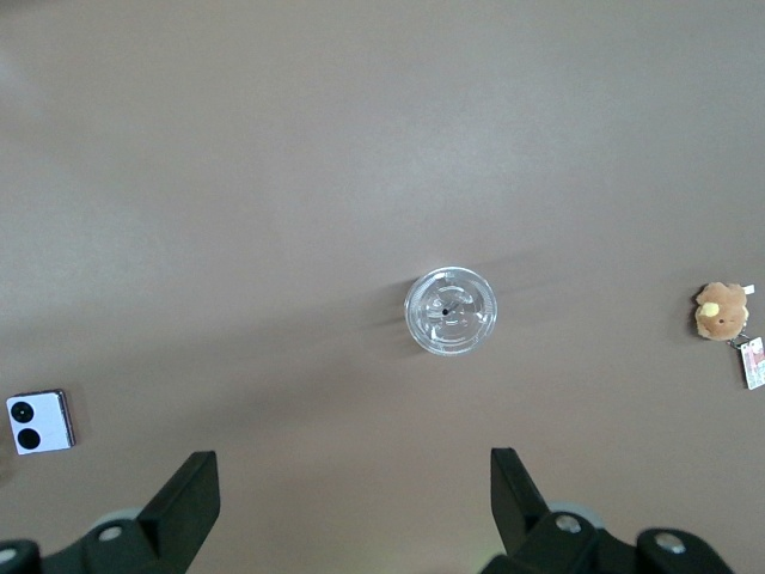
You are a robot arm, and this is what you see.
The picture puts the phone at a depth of 646mm.
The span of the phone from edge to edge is 82mm.
